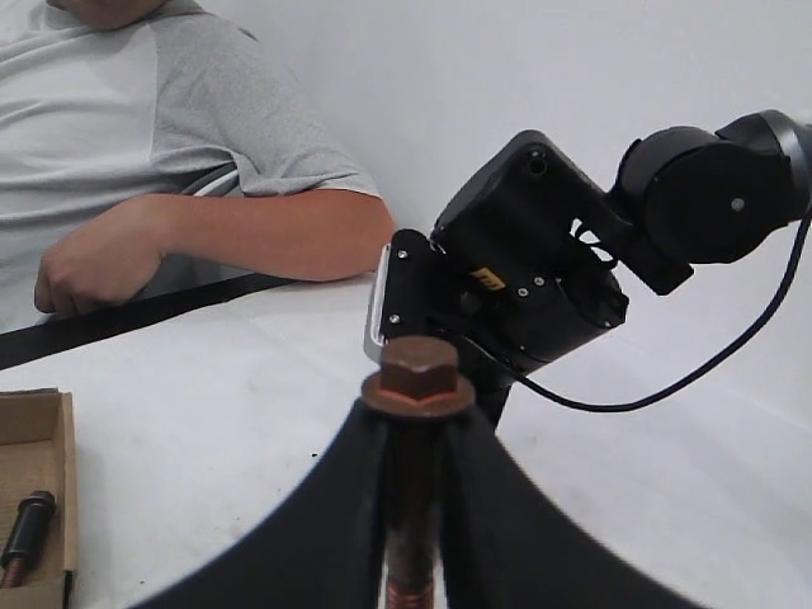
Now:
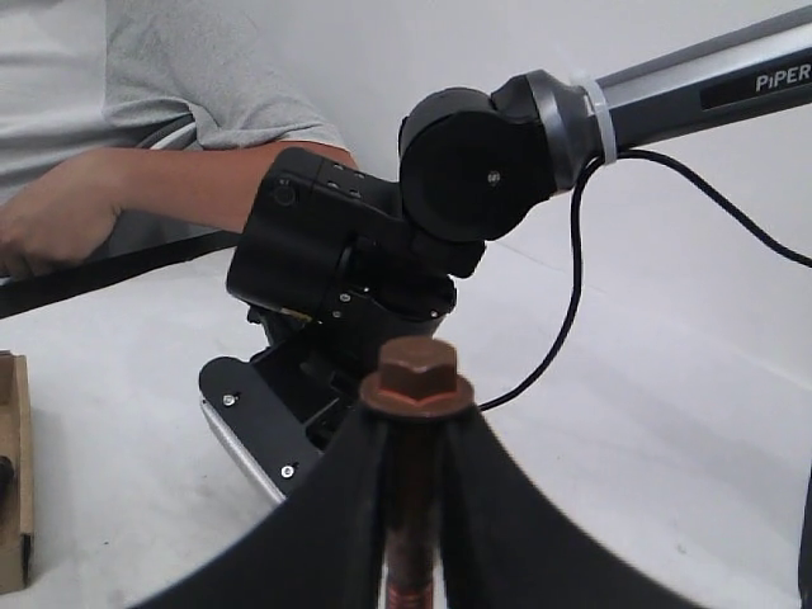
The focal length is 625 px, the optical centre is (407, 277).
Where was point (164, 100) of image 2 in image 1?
[209, 149]
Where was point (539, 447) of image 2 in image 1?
[569, 502]
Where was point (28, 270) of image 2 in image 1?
[74, 309]
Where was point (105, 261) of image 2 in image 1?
[144, 302]
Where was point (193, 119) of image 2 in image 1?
[235, 167]
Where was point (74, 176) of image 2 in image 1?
[124, 220]
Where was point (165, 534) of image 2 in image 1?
hidden
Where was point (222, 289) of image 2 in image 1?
[257, 331]
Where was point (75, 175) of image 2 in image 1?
[125, 219]
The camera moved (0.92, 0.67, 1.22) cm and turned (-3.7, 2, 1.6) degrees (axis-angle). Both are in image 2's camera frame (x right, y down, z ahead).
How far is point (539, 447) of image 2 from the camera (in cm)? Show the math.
Match in image 1: (569, 502)
Lens distortion: small
With the camera's turn undone = (569, 502) rotated by (3.7, -2, -1.6) degrees = (548, 452)
Shift in x = 548 - 539 = 9 px, too small to triangulate
Depth ≈ 50.5 cm
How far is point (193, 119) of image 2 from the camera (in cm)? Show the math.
Match in image 1: (235, 167)
Lens distortion: small
With the camera's turn undone = (235, 167) rotated by (3.7, -2, -1.6) degrees = (205, 129)
Shift in x = 205 - 193 = 12 px
Pixels from centre = 205 - 407 = -202 px
Depth = (focal length * move right - pixels from centre * move ahead) / shift = (625 * 0.92 - (-202) * 1.22) / 12 = (575 - (-246.44)) / 12 = 821.44 / 12 = 68.5 cm
